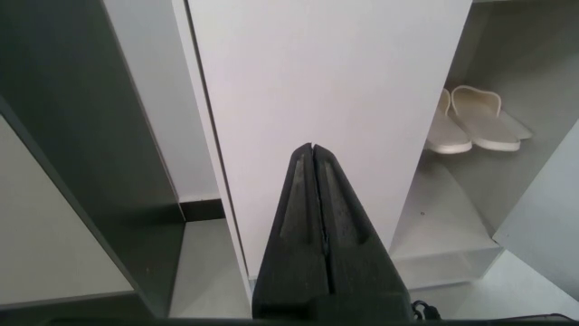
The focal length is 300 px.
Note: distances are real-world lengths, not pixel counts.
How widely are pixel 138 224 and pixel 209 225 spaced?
25.4 centimetres

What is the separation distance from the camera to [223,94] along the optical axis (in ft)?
0.922

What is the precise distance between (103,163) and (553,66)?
0.645 m

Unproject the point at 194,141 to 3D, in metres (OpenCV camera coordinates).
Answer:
(-0.197, -0.054, 0.620)

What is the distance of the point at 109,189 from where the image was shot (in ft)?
1.377

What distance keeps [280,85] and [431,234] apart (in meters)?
0.443

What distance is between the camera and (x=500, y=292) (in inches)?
24.35

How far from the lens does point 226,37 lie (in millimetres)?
248

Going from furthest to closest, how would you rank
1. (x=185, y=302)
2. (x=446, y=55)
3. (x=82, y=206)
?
(x=185, y=302), (x=82, y=206), (x=446, y=55)

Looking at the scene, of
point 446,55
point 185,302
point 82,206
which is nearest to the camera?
point 446,55

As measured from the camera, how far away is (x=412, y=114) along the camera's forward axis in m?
0.319

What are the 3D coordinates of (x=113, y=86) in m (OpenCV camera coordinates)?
(-0.272, -0.126, 0.455)

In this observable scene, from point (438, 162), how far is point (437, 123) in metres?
0.267

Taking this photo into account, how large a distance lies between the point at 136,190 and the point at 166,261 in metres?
0.182

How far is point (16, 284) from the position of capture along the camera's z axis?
435 millimetres

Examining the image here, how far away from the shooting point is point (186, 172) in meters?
0.667

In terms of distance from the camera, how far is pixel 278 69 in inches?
10.64

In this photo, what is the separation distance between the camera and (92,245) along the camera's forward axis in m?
0.401

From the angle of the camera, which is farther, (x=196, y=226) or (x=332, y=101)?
(x=196, y=226)

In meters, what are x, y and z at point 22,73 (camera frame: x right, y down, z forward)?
(-0.258, -0.091, 0.284)

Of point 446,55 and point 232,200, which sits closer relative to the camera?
point 446,55

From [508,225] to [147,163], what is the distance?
0.657 m
